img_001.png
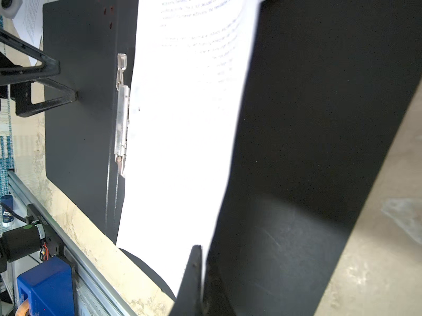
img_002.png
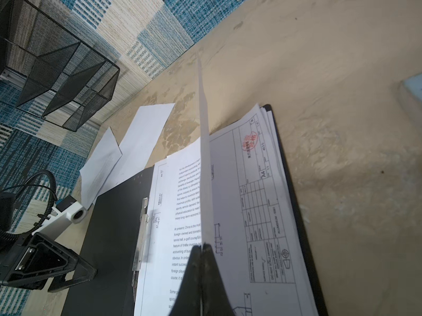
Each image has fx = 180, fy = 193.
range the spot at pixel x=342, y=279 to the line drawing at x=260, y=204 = 78mm
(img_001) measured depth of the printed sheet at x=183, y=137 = 161mm
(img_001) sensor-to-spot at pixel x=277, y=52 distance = 120mm
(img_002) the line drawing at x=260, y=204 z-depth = 187mm
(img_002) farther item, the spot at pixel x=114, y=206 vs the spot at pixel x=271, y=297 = The spot at pixel x=114, y=206
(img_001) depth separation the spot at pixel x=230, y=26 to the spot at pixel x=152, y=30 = 38mm
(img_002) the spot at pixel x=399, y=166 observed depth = 137mm
